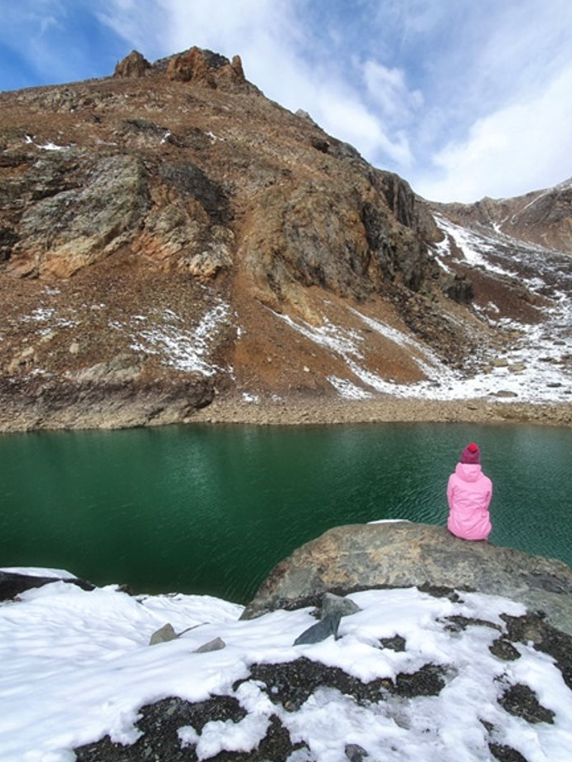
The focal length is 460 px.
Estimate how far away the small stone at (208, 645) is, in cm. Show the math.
Endpoints: (195, 653), (222, 639)
Real size ≈ 36.3 cm
Size in pixels = sqrt((222 - 195)^2 + (653 - 639)^2) = 30 px
Distance = focal length * real size / size in pixels = 460 * 36.3 / 30 = 556.6 cm
